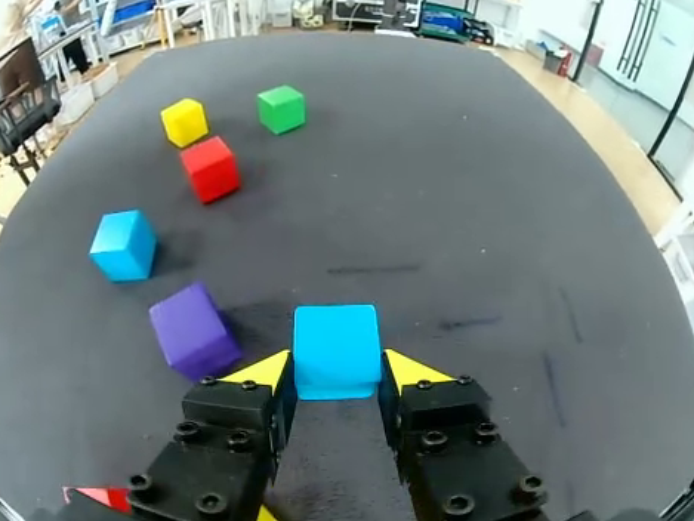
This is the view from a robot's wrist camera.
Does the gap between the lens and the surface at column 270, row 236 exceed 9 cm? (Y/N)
Y

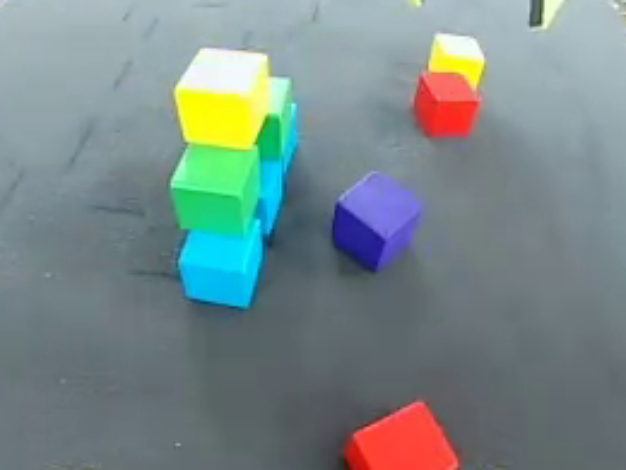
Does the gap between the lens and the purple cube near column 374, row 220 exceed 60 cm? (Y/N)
N

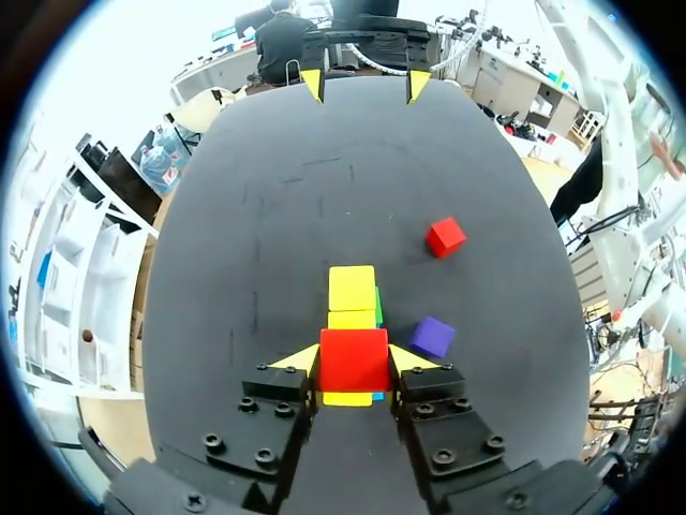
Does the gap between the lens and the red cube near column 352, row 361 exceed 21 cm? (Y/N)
N

